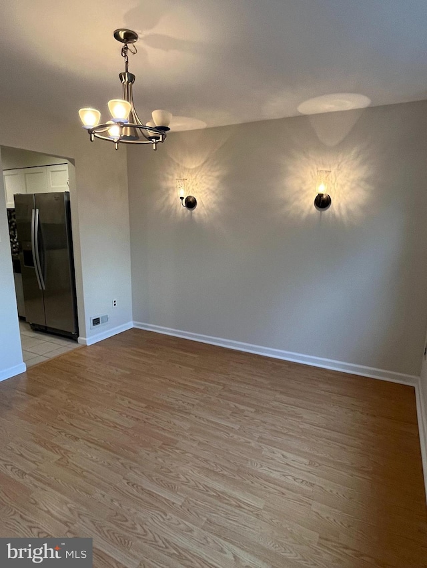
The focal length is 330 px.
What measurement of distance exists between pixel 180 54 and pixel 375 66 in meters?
1.26

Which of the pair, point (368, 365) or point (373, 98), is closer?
point (373, 98)

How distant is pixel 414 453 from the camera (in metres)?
2.23

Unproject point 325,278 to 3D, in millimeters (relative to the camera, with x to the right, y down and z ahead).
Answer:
(1135, -54, 3355)

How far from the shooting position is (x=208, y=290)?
4.05 metres

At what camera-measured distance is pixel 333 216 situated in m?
3.22

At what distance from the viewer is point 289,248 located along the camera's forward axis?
137 inches

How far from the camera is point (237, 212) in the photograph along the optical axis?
12.2 ft

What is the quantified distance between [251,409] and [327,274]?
5.01ft

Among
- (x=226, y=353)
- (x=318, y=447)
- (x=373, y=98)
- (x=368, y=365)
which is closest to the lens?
(x=318, y=447)

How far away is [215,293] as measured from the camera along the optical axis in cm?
402

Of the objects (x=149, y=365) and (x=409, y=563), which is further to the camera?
(x=149, y=365)

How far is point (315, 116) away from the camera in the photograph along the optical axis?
3.17 m

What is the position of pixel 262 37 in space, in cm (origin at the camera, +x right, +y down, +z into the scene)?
(27, -135, 182)

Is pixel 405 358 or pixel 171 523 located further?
pixel 405 358

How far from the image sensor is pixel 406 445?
231cm

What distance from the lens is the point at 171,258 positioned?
14.0 feet

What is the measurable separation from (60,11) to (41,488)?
2540 millimetres

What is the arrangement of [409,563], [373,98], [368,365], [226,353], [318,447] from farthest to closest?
[226,353] > [368,365] > [373,98] > [318,447] > [409,563]

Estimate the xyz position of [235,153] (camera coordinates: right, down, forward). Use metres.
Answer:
(0.24, -1.42, 3.62)

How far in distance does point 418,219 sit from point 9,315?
3.86m

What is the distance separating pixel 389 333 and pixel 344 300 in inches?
19.7

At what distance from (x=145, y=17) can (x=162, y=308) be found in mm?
3268
